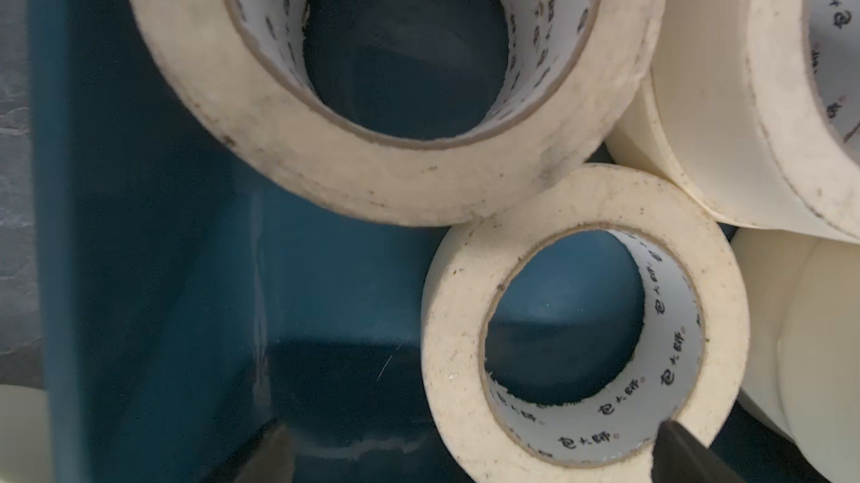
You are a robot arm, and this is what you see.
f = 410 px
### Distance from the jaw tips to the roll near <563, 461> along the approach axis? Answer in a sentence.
Only counting the approach direction, the roll near <563, 461> is forward of the fingertip plane by 3.0 centimetres.

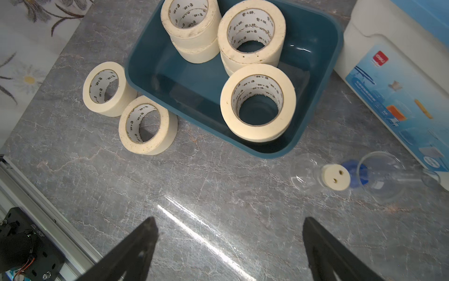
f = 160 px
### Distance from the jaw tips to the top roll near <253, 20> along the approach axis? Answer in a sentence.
Only counting the approach direction, the top roll near <253, 20> is forward of the fingertip plane by 28.6 centimetres.

